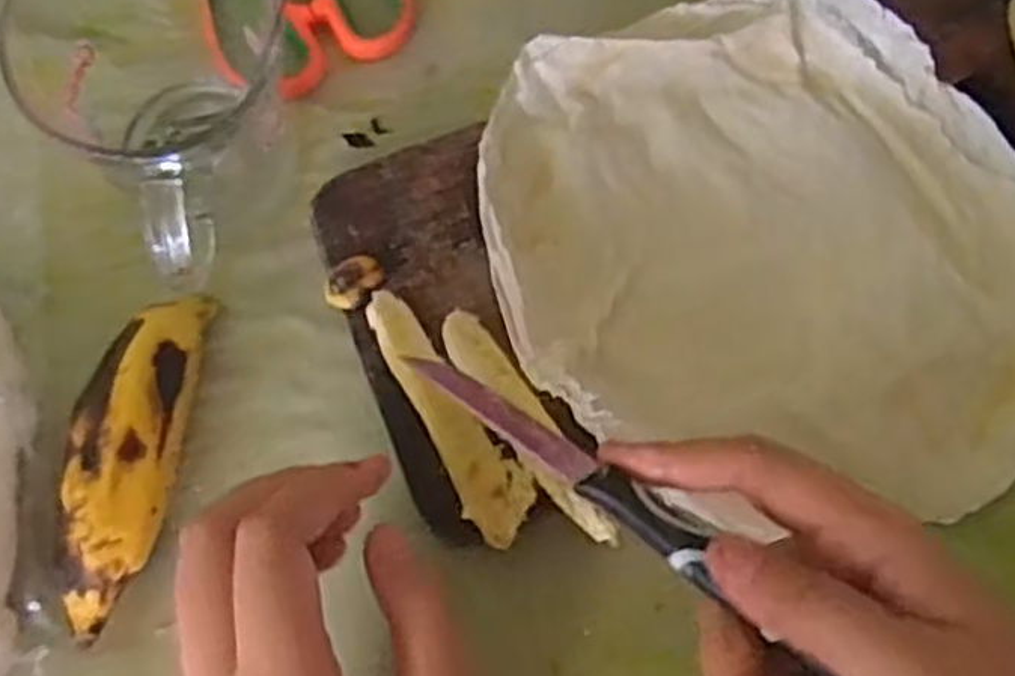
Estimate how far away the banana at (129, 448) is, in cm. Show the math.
Edges: (160, 303), (79, 641)
Actual size ≈ 11.0 cm
Size in pixels = √((160 − 79)² + (641 − 303)²) = 348 px
Focal length ≈ 1040 px
Depth = focal length × actual size / size in pixels = 1040 × 11.0 / 348 = 32.9 cm
